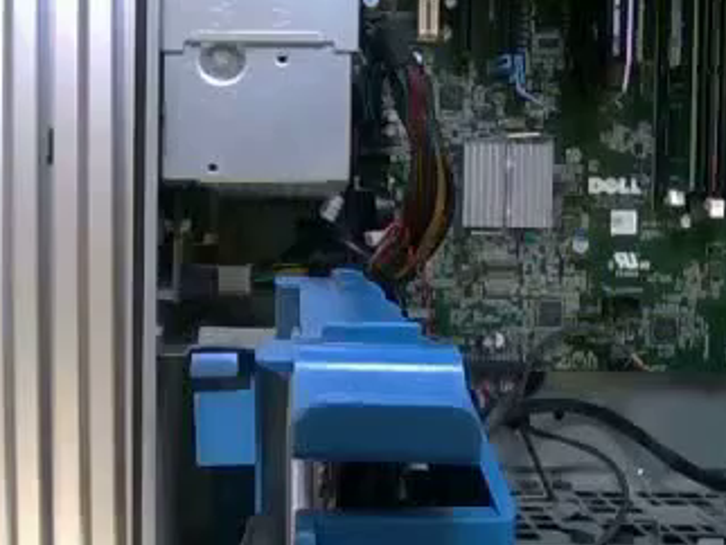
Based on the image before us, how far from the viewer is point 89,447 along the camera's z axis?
44.3 centimetres

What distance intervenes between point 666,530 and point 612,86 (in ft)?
0.639

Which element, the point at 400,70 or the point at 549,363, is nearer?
the point at 400,70

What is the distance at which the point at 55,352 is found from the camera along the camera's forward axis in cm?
44.1

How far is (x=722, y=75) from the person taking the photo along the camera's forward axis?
45.3 cm

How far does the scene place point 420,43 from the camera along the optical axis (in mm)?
443

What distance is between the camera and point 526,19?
44.8 cm

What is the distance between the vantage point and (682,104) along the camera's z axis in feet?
1.443

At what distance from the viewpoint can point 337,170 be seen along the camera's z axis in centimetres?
29.8

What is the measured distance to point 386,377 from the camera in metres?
0.100

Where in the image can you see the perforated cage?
(607, 507)

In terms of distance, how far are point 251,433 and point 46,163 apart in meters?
0.212

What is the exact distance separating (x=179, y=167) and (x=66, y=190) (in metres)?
0.174

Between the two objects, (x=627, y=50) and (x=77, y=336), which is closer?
(x=627, y=50)

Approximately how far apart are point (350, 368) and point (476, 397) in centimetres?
35.5

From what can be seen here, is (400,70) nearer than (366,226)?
Yes

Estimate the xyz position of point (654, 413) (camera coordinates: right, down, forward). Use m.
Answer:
(0.149, 0.073, 0.477)

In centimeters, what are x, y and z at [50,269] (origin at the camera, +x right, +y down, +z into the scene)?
(-15.8, -0.2, 44.0)
